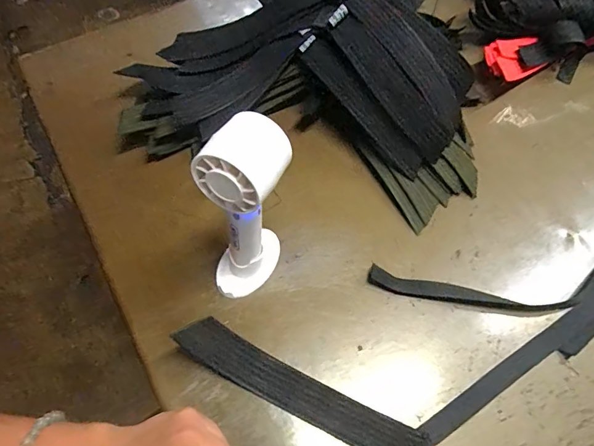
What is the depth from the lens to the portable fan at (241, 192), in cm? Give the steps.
Edge pixels: (249, 110), (226, 296)
Real size across the view ≈ 14.4 cm
Size in pixels = √((249 - 226)² + (296 - 110)²) = 187 px
Focal length ≈ 410 px
Distance = focal length × real size / size in pixels = 410 × 14.4 / 187 = 31.6 cm
